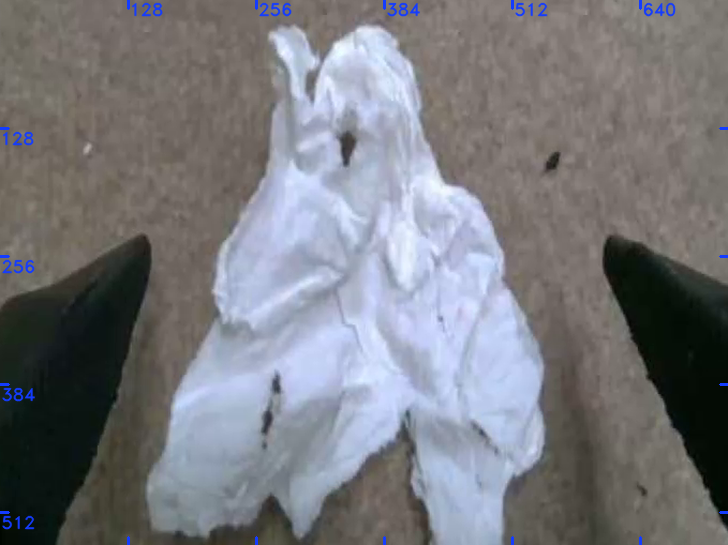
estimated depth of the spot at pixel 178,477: 10.4 cm.
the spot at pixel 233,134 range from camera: 13.8 cm.
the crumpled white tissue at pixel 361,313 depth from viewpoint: 11.9 cm.
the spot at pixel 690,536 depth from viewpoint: 12.7 cm.
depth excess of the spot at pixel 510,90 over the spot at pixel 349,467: 3.7 cm.
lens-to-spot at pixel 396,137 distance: 12.3 cm.
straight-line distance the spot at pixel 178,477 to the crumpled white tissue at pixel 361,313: 4.6 cm.
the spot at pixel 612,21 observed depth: 16.2 cm.
